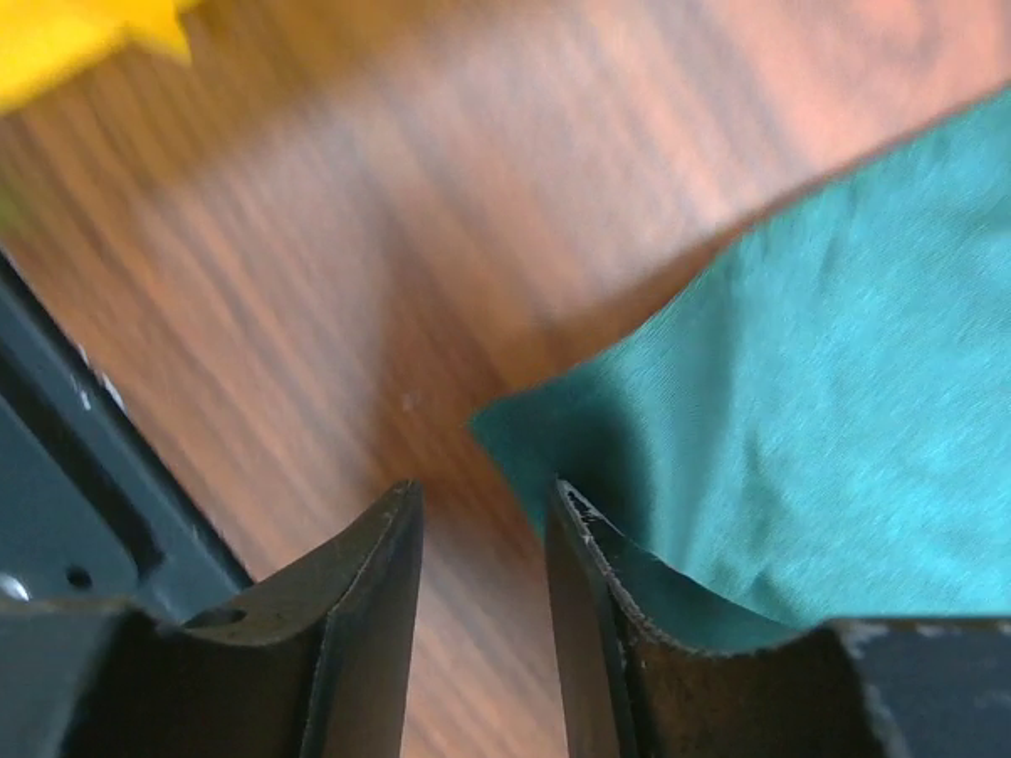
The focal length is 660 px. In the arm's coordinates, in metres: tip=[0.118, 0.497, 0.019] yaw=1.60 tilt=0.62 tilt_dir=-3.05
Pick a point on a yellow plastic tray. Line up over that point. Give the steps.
Yellow plastic tray: at (0, 49)
Spot straight below the gripper: (482, 484)
Error right in the picture ≈ -0.079 m
Error up in the picture ≈ 0.085 m
Picture right, in the arm's axes = (cos(yaw), sin(yaw)) = (cos(1.60), sin(1.60)) = (-0.029, 1.000)
Picture up, in the arm's axes = (-sin(yaw), cos(yaw)) = (-1.000, -0.029)
Move = error right · picture right + error up · picture up = -0.079 · (-0.029, 1.000) + 0.085 · (-1.000, -0.029) = (-0.083, -0.081) m
Target = tip + move = (0.118, 0.497) + (-0.083, -0.081) = (0.035, 0.416) m
Length of the move = √((-0.083)² + (-0.081)²) = 0.116 m
Already lined up (within 0.02 m)? 0.116 ≥ 0.02, so no
